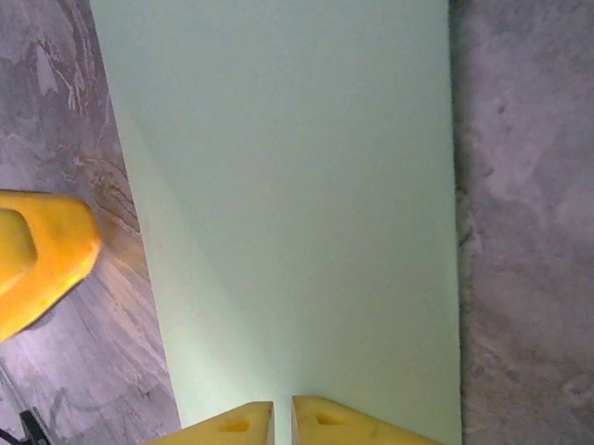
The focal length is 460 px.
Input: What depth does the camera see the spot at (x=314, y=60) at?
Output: 7.1 centimetres
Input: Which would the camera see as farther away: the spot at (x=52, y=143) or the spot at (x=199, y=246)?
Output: the spot at (x=52, y=143)
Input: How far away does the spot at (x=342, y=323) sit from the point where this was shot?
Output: 7.9 centimetres
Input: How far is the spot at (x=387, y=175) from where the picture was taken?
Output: 6.6 centimetres
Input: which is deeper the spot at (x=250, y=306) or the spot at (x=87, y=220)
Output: the spot at (x=87, y=220)
